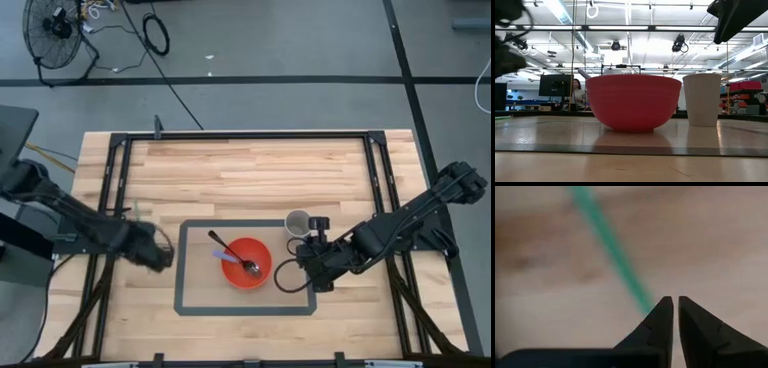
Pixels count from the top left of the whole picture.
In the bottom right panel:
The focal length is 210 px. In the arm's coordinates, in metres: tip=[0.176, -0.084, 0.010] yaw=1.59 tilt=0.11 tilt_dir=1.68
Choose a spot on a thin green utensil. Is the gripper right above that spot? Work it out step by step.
Thin green utensil: pixel (599, 222)
Going straight down, the gripper lands at: (668, 287)
Error right in the image ≈ -0.038 m
Error up in the image ≈ 0.040 m
Image right, in the arm's axes = (cos(yaw), sin(yaw)) = (cos(1.59), sin(1.59)) = (-0.019, 1.000)
Image up, in the arm's axes = (-sin(yaw), cos(yaw)) = (-1.000, -0.019)
Move = error right × image right + error up × image up = -0.038 × (-0.019, 1.000) + 0.040 × (-1.000, -0.019) = (-0.039, -0.039) m
New position = tip + move = (0.176, -0.084) + (-0.039, -0.039) = (0.137, -0.123) m
Length of the move = √((-0.039)² + (-0.039)²) = 0.055 m
Lined up (within 0.02 m)? 0.055 ≥ 0.02, so no
